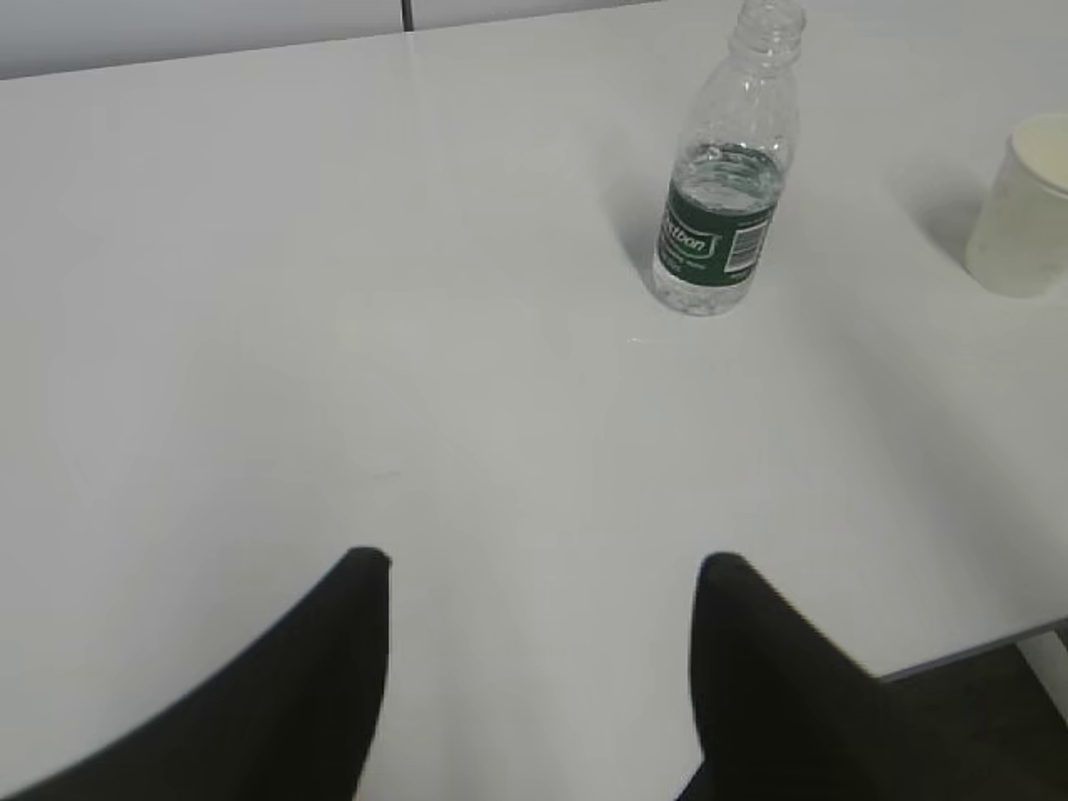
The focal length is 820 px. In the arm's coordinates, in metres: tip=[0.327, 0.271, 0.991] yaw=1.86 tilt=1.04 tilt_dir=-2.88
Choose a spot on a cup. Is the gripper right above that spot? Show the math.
Cup: at (1025, 207)
Going straight down, the gripper lands: below the picture
Gap right in the picture ≈ 0.267 m
Gap up in the picture ≈ 0.305 m
Picture right, in the arm's axes = (cos(yaw), sin(yaw)) = (cos(1.86), sin(1.86)) = (-0.285, 0.958)
Picture up, in the arm's axes = (-sin(yaw), cos(yaw)) = (-0.958, -0.285)
Move = gap right × picture right + gap up × picture up = 0.267 × (-0.285, 0.958) + 0.305 × (-0.958, -0.285) = (-0.368, 0.169) m
Target = tip + move = (0.327, 0.271) + (-0.368, 0.169) = (-0.041, 0.440) m
Length of the move = √((-0.368)² + 0.169²) = 0.405 m
Lined up (within 0.02 m)? 0.405 ≥ 0.02, so no
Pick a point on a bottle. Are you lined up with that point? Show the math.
Bottle: at (723, 184)
Going straight down, the gripper lands: below the picture
Gap right in the picture ≈ 0.093 m
Gap up in the picture ≈ 0.279 m
Picture right, in the arm's axes = (cos(yaw), sin(yaw)) = (cos(1.86), sin(1.86)) = (-0.285, 0.958)
Picture up, in the arm's axes = (-sin(yaw), cos(yaw)) = (-0.958, -0.285)
Move = gap right × picture right + gap up × picture up = 0.093 × (-0.285, 0.958) + 0.279 × (-0.958, -0.285) = (-0.294, 0.010) m
Target = tip + move = (0.327, 0.271) + (-0.294, 0.010) = (0.033, 0.281) m
Length of the move = √((-0.294)² + 0.010²) = 0.294 m
Lined up (within 0.02 m)? 0.294 ≥ 0.02, so no
